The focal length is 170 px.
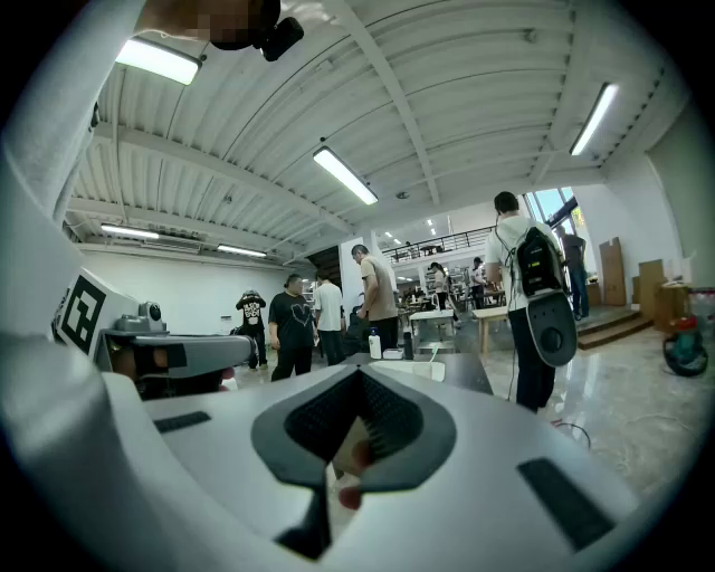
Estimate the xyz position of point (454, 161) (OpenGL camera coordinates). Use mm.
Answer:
(1223, 1574, -1695)

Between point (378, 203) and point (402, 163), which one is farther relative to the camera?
point (378, 203)

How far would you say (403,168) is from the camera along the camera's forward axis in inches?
73.37

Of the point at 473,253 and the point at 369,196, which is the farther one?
the point at 473,253

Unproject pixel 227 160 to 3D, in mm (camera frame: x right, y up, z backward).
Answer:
(-1407, 1343, -1295)

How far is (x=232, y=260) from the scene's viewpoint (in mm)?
3595

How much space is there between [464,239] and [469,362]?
396.2cm

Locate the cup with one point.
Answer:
(423, 369)

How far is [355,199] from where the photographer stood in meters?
2.472

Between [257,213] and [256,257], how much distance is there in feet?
6.383

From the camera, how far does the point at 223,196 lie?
1.806m

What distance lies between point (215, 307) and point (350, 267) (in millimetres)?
3405

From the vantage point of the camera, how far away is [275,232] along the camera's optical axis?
320.0cm

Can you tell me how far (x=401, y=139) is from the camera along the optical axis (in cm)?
142.3

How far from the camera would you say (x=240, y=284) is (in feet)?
12.587

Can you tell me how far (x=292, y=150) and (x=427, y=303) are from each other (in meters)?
3.380

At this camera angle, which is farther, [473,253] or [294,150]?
[473,253]

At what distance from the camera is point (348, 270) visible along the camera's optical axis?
359.5 centimetres
